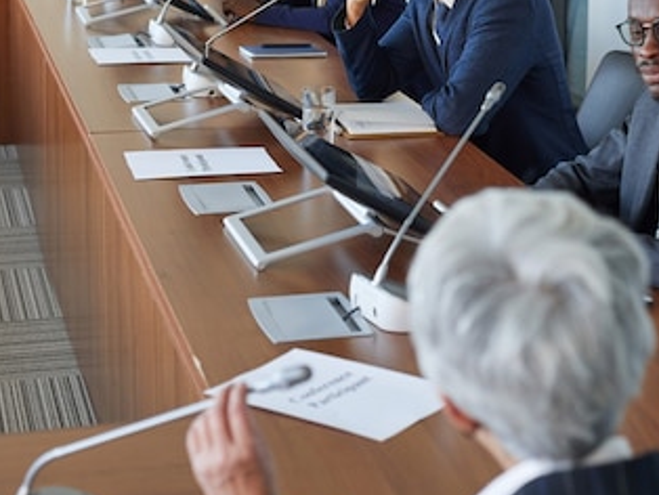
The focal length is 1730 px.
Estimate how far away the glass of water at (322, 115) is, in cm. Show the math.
Edges: (330, 88), (330, 142)
Physical size parallel to the image plane ≈ 12.2 cm
Size in pixels = 142 − 88 = 54 px
Distance from the camera = focal length × physical size / size in pixels = 1730 × 12.2 / 54 = 390.9 cm
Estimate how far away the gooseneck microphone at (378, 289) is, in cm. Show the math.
Edges: (494, 84), (392, 334)
Physical size parallel to the image plane ≈ 41.4 cm
Size in pixels = √((494 − 392)² + (334 − 84)²) = 270 px
Distance from the camera = focal length × physical size / size in pixels = 1730 × 41.4 / 270 = 265.3 cm
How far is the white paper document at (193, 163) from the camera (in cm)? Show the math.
Edges: (127, 166), (275, 160)
Physical size parallel to the image plane ≈ 31.2 cm
Size in pixels = √((275 − 127)² + (166 − 160)²) = 148 px
Distance from the camera = focal length × physical size / size in pixels = 1730 × 31.2 / 148 = 364.7 cm
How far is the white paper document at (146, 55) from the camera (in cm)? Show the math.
Edges: (90, 57), (186, 54)
Physical size parallel to the image plane ≈ 27.4 cm
Size in pixels = √((186 − 90)² + (57 − 54)²) = 96 px
Distance from the camera = focal length × physical size / size in pixels = 1730 × 27.4 / 96 = 493.8 cm
